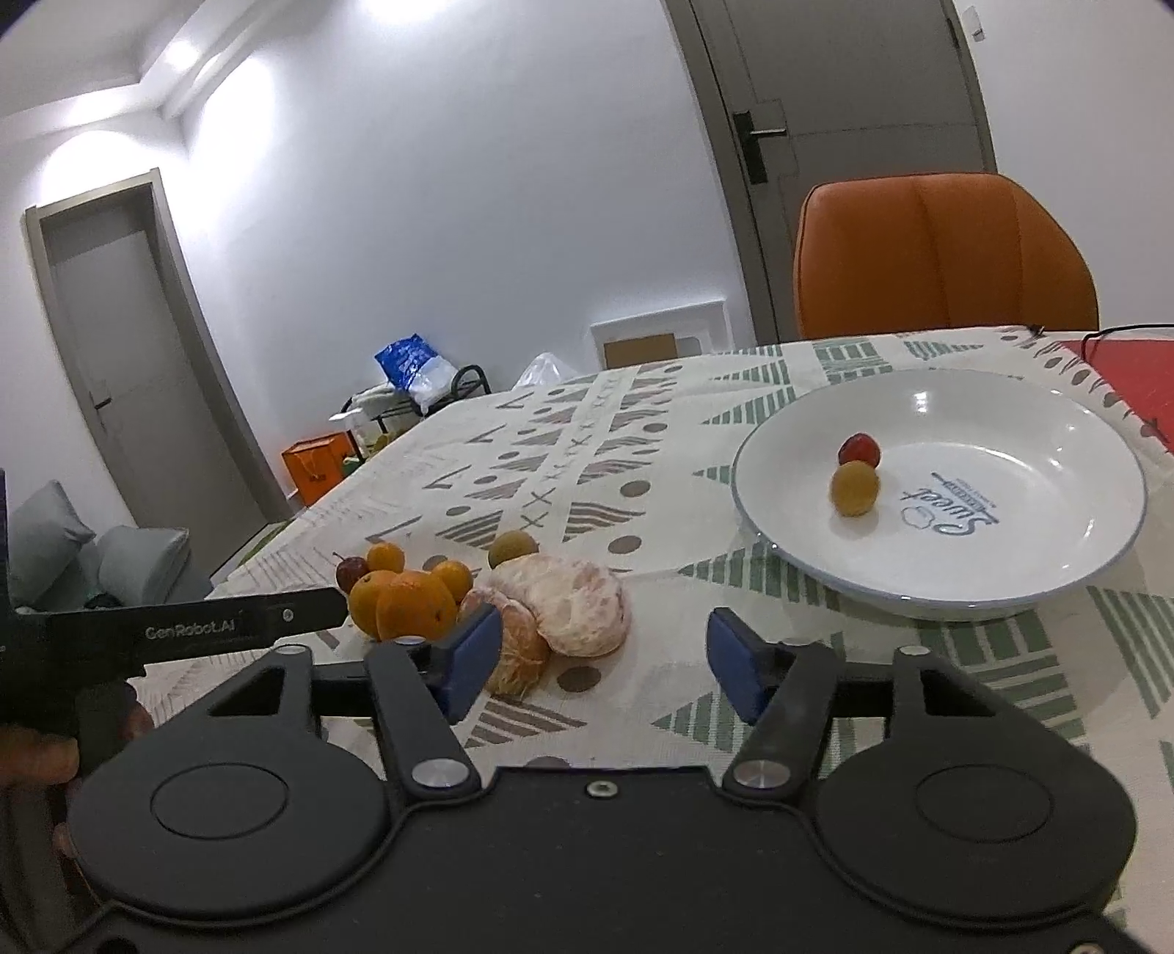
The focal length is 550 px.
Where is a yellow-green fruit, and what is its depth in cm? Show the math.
Pixel: (511, 544)
Edges: (487, 554), (532, 538)
Size in pixels = sqrt((532 - 487)^2 + (554 - 538)^2) = 48 px
True size: about 2.6 cm
Depth = focal length * true size / size in pixels = 550 * 2.6 / 48 = 29.8 cm
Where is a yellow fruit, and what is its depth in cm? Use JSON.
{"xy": [385, 555], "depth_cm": 32.6}
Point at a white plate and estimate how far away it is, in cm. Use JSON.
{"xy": [1012, 494], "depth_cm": 21.9}
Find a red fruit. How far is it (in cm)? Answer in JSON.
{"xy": [858, 448], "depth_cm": 26.4}
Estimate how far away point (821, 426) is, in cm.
29.3
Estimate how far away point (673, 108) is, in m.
1.356
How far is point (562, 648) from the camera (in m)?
0.218
